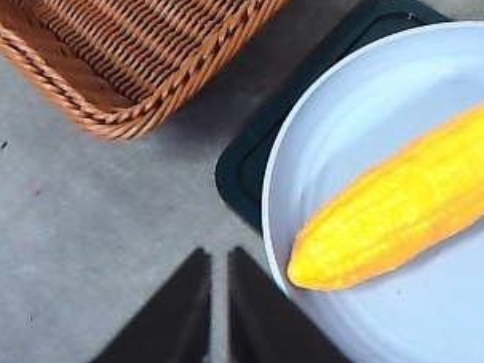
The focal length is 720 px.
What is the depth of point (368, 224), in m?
0.32
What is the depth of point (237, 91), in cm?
42.5
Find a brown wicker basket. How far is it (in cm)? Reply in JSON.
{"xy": [112, 8], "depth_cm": 46.0}
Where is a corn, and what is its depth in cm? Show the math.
Pixel: (417, 197)
Edge pixels: (392, 156), (443, 238)
Span in pixels = sqrt((443 - 392)^2 + (238 - 156)^2) = 97 px
Actual span ≈ 4.3 cm
Depth = focal length * actual span / span in pixels = 720 * 4.3 / 97 = 31.9 cm
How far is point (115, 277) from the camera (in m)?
0.39
